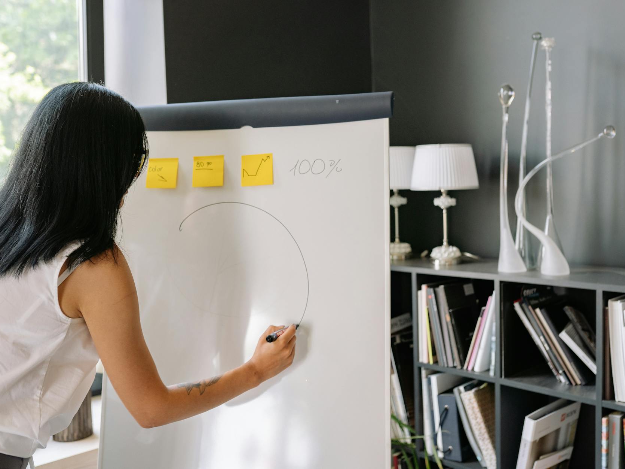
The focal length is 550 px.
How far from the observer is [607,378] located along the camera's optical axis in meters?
1.51

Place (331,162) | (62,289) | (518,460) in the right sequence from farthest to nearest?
(518,460), (331,162), (62,289)

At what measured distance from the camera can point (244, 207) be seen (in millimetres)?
1362

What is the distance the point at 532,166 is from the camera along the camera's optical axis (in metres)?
2.00

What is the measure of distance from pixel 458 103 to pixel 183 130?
1.23 m

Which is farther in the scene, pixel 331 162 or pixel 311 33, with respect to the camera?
pixel 311 33

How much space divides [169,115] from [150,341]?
596mm

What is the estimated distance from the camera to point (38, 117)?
1.04m

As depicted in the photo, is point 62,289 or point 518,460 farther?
point 518,460

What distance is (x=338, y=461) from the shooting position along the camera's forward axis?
4.19 ft

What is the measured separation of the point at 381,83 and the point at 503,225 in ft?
3.30

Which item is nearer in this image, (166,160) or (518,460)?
(166,160)

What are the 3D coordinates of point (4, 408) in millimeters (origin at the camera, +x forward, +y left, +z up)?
(1044, 580, -328)

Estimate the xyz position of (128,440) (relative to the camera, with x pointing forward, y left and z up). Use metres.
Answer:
(1.44, 0.48, -0.54)

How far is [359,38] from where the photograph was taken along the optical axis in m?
2.47

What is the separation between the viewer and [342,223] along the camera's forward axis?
4.18 ft

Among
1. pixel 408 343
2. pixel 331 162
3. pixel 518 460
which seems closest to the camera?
pixel 331 162

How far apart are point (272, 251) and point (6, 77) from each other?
1235 mm

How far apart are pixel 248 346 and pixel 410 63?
1.55 meters

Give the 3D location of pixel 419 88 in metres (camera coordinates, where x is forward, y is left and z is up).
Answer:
(2.34, -0.46, 0.62)

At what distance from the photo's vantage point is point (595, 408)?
1675 millimetres

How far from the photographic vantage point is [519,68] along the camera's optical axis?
2012mm

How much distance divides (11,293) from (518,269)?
1420mm
